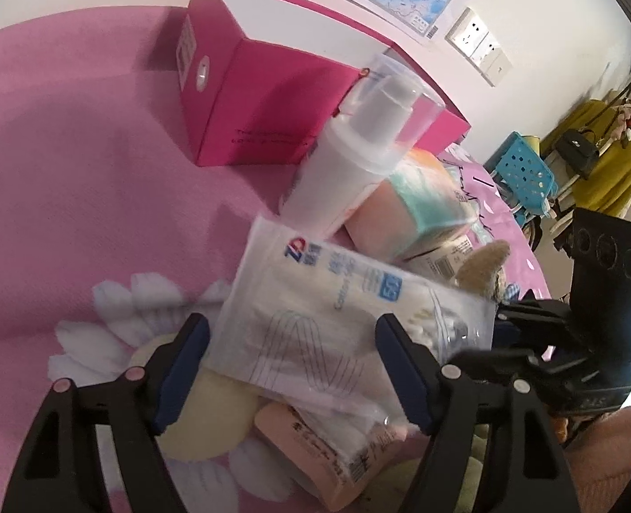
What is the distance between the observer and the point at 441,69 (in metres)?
0.387

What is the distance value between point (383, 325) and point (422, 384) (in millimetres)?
36

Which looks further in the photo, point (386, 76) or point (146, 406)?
point (386, 76)

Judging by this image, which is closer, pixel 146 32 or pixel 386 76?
pixel 386 76

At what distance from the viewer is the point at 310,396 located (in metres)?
0.109

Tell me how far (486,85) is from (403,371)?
0.680m

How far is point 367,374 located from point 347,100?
12.6 cm

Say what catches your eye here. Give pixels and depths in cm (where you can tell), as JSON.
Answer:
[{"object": "magenta box", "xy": [267, 102], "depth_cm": 13.2}, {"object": "pump bottle", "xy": [347, 165], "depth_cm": 12.5}, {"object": "pink tissue pack", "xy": [333, 458], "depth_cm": 9.4}, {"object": "pink cloth", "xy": [58, 191]}, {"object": "wrapped tissue block", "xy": [413, 209], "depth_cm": 14.7}, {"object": "bag", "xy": [329, 320], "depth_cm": 11.8}]

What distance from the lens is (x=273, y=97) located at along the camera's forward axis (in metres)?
0.130

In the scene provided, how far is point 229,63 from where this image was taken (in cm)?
9.8

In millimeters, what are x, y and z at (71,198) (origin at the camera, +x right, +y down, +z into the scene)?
(-135, -31, 103)

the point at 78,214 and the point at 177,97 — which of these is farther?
the point at 177,97

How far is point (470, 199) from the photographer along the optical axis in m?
0.356

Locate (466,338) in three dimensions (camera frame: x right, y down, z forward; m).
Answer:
(0.086, 0.046, 0.132)

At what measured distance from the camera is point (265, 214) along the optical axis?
16.4 cm

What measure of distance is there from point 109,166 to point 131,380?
0.132 metres

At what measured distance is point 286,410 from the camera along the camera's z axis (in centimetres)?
10.5

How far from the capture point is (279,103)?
0.445 feet
